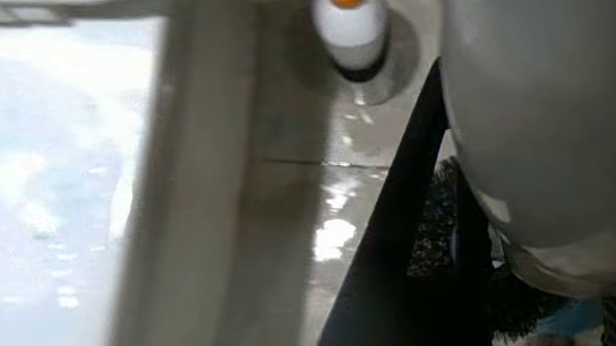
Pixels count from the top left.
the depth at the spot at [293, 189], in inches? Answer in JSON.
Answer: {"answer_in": 31.6}
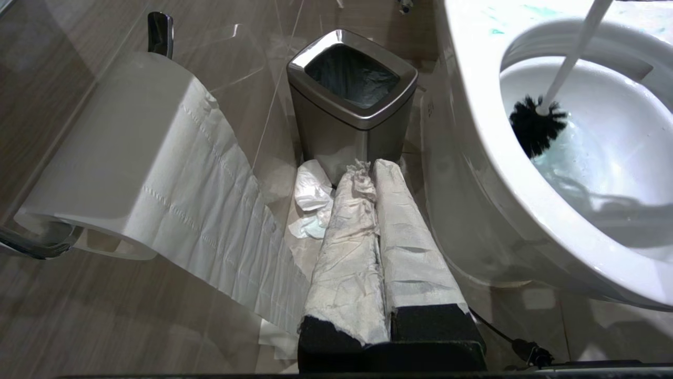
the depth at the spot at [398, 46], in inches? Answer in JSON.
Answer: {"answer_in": 41.9}
